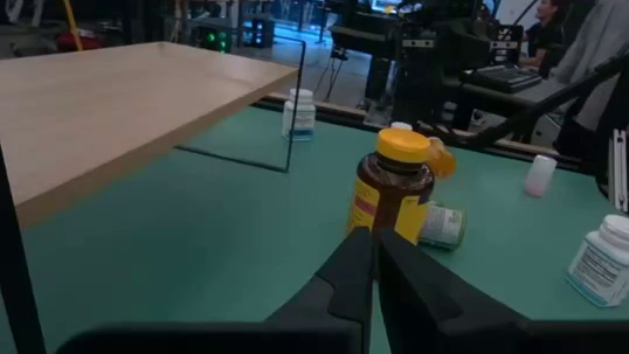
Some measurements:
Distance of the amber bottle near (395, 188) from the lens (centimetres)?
31.1
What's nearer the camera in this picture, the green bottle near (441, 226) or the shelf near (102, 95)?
shelf
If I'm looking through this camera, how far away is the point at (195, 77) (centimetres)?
37.5
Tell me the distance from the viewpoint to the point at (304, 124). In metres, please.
0.654
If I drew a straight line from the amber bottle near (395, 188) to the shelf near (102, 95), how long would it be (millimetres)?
235
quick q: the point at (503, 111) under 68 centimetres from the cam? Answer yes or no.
no
